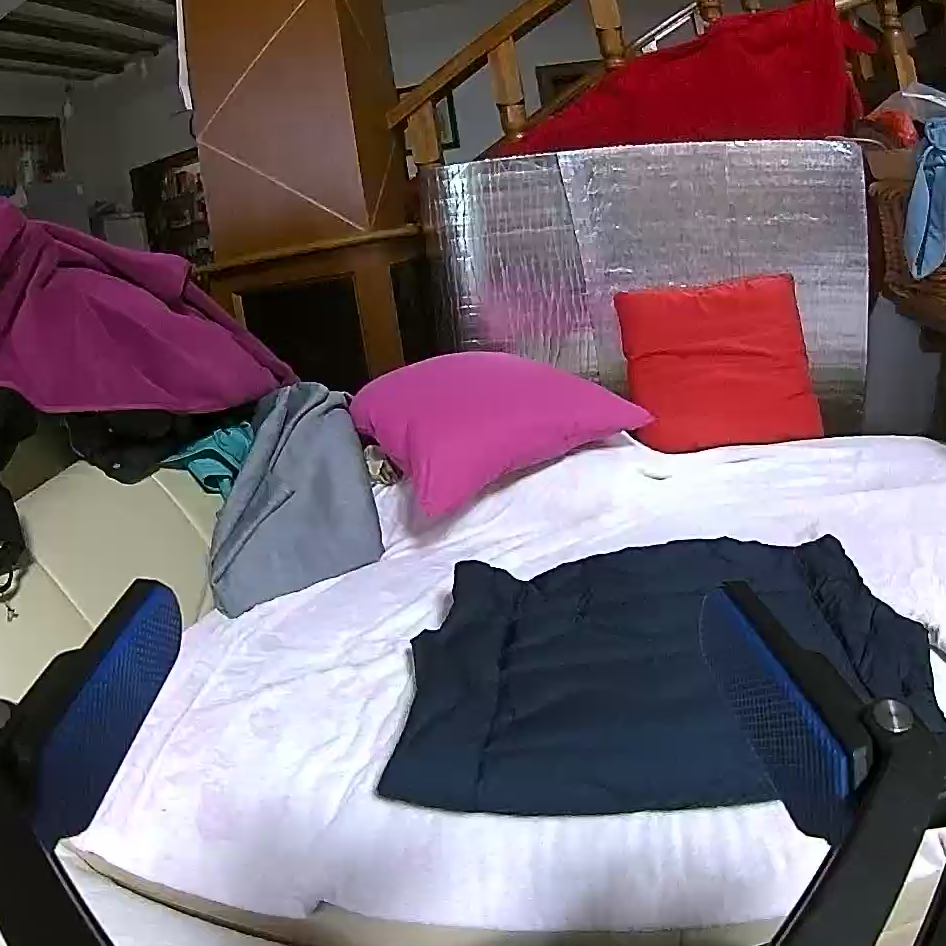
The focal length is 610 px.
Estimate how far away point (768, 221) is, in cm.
112.9
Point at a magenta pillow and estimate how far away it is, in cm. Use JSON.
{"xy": [472, 419], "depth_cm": 89.7}
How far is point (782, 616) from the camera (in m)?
0.497
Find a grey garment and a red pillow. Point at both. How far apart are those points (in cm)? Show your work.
Grey garment: pixel (299, 523), depth ≈ 87.0 cm
Red pillow: pixel (716, 360), depth ≈ 112.8 cm
Offset in the image plane ≈ 80.1 cm
Depth offset = 112.8 - 87.0 = 25.8 cm
Distance = √(offset in the image plane² + depth offset²) = √(80.1² + 25.8²) = 84.2 cm
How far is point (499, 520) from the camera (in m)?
0.910
